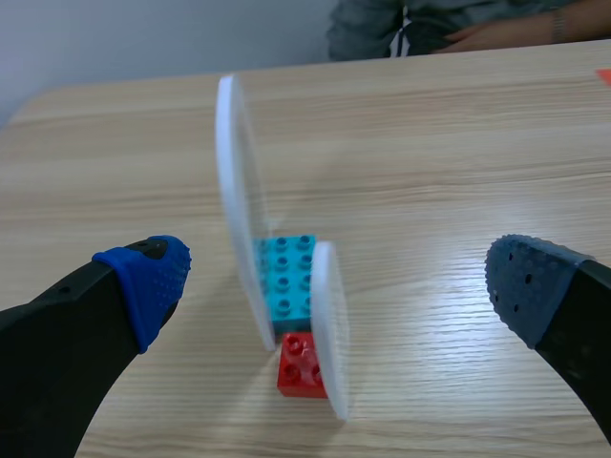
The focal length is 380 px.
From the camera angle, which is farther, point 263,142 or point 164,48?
point 164,48

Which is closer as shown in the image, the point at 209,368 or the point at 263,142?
the point at 209,368

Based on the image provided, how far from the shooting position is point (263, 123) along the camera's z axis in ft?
1.277

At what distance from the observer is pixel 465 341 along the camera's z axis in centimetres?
22.9

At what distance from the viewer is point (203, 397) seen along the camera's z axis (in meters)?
0.223

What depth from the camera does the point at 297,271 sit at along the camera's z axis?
0.251 m

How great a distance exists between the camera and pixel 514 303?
9.6 cm

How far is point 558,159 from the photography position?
12.47 inches

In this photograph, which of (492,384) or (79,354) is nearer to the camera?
(79,354)

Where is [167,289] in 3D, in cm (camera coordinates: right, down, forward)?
(-3.7, 1.4, 9.9)

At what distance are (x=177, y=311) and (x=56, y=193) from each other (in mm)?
198

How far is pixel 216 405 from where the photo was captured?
220 mm

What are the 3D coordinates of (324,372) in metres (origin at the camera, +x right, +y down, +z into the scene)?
(0.006, 0.057, 0.158)

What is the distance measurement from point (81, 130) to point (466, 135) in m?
0.408

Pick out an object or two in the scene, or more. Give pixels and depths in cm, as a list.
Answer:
- red brick (302, 368): 20.8 cm
- turquoise brick (287, 278): 24.4 cm

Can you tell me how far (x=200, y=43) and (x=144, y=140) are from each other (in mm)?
240

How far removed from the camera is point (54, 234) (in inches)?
12.60

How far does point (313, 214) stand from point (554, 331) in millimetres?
230
